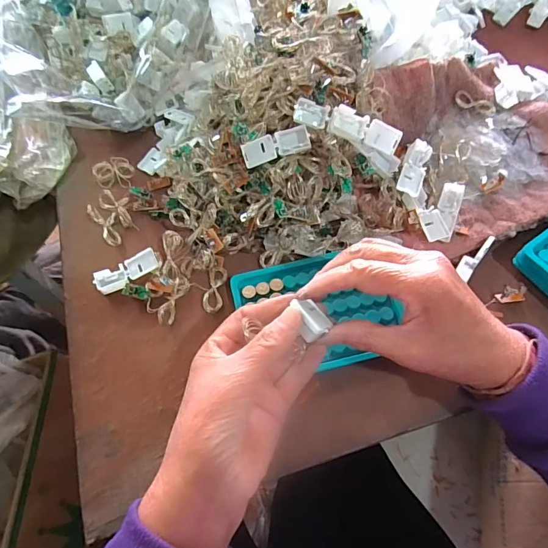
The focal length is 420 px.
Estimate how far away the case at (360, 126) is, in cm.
32.4
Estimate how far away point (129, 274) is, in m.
0.359
